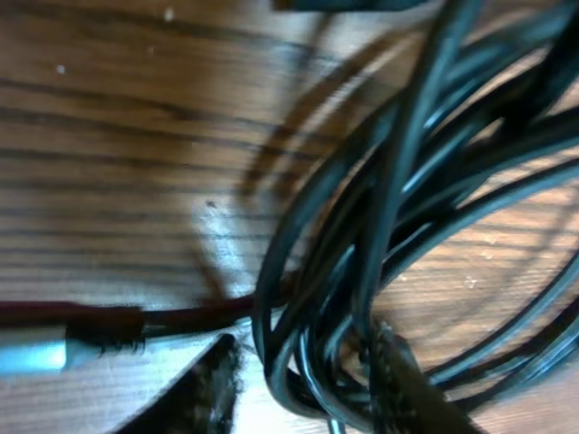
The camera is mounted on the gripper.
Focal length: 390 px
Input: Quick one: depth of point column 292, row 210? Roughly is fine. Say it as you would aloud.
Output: Three inches.
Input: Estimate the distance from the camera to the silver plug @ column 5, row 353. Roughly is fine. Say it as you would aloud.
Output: Three inches.
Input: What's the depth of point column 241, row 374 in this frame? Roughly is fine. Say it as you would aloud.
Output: Four inches.
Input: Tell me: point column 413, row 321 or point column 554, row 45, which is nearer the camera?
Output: Point column 554, row 45.
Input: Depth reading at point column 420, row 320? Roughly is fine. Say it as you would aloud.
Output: Five inches.
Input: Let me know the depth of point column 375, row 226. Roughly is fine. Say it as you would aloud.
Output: Three inches.
